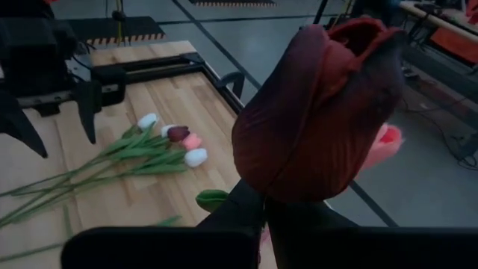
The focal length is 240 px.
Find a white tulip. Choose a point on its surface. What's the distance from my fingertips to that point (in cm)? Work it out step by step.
Where the fingertips would meet: at (264, 177), depth ≈ 10.9 cm
White tulip: at (196, 156), depth ≈ 49.4 cm
Forward = object depth - fingertip depth = 49.4 - 10.9 = 38.5 cm
Right of the fingertips ≈ -10.0 cm
Down from the fingertips ≈ 2.3 cm
Straight-line distance = sqrt(forward^2 + right^2 + down^2) = sqrt(38.5^2 + (-10.0)^2 + 2.3^2) = 39.8 cm
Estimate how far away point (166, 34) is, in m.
2.42
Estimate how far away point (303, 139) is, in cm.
6.6
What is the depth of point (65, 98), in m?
0.31
